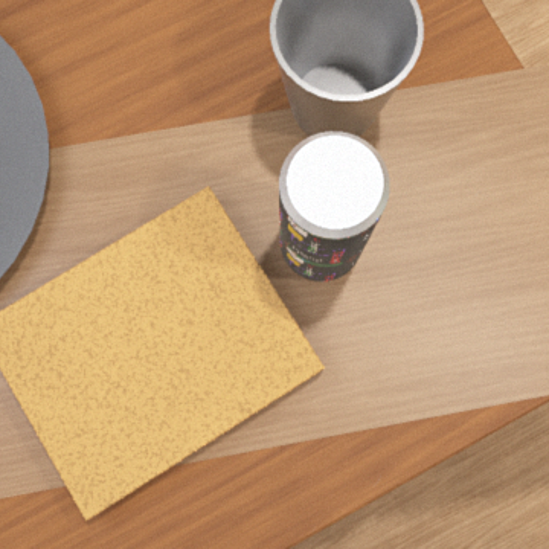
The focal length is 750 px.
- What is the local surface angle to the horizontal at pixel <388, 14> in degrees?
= 83
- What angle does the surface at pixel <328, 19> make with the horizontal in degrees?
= 83
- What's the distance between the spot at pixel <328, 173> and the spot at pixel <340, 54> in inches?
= 6.6
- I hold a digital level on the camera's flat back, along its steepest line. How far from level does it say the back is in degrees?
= 10
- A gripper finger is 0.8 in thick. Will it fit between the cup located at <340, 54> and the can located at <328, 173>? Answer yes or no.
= yes
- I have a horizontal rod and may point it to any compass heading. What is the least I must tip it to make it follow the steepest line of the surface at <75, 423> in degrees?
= 0
